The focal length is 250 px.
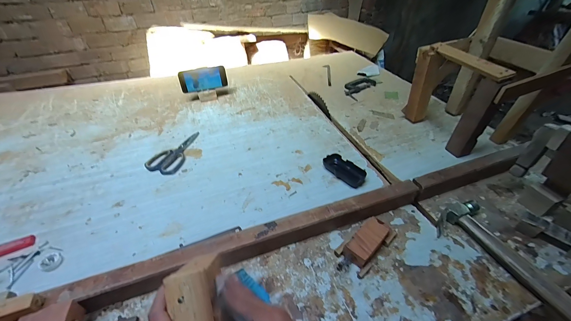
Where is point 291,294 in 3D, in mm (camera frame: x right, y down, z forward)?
(10, 220, 407)

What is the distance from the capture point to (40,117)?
2.664 feet

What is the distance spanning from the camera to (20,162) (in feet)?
2.144

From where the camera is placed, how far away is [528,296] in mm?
400

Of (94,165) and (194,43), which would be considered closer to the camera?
(94,165)

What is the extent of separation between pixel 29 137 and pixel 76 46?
1233 mm

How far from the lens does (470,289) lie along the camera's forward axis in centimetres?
40.9

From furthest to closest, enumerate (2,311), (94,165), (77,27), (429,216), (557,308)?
1. (77,27)
2. (94,165)
3. (429,216)
4. (557,308)
5. (2,311)

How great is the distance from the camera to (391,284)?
0.417 meters

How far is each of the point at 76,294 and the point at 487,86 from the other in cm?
85.7

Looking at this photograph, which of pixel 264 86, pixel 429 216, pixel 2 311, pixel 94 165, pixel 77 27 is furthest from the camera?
pixel 77 27

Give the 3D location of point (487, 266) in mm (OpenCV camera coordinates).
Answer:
(359, 188, 440)

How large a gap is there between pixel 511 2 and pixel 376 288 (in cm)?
80.4

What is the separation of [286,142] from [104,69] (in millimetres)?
1700

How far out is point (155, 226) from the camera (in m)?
0.509

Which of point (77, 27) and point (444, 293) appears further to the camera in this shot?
point (77, 27)

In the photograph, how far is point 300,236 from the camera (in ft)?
1.515

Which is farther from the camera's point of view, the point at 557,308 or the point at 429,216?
the point at 429,216

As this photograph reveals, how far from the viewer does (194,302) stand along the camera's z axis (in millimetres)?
241

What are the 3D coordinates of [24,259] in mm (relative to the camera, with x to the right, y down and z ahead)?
(-476, 181, 452)

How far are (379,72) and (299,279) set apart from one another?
948 mm

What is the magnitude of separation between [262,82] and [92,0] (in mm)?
1360

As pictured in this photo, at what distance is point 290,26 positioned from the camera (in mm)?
2091
